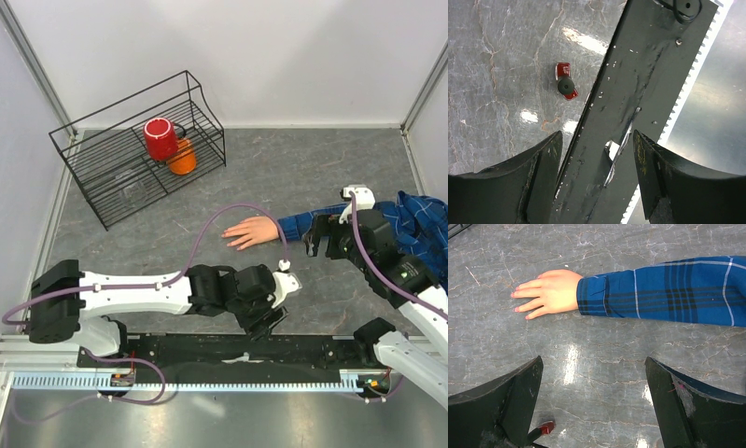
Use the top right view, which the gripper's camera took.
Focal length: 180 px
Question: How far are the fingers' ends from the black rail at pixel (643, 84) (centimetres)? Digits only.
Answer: 12.3

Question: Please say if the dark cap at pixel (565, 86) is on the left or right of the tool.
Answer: left

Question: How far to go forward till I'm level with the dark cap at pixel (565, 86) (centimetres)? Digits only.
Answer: 3.6

